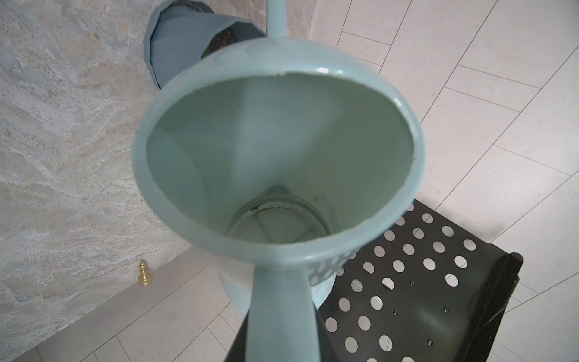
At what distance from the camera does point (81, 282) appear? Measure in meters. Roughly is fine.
Roughly 0.36 meters from the viewpoint.
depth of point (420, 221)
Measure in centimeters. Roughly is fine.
45 centimeters from the camera.
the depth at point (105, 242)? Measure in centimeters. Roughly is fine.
Somewhere near 36 centimeters.
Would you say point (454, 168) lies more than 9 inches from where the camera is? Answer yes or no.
Yes.
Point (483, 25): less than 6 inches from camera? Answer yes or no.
No.
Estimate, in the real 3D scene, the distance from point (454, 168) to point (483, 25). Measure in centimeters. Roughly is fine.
About 24 centimeters, straight-line.
